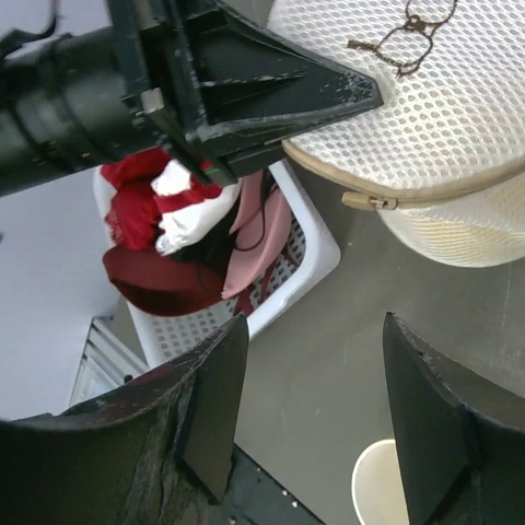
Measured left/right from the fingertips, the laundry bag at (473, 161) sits 2.6 in right.
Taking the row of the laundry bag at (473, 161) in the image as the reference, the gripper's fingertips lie below it.
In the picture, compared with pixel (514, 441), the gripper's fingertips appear higher.
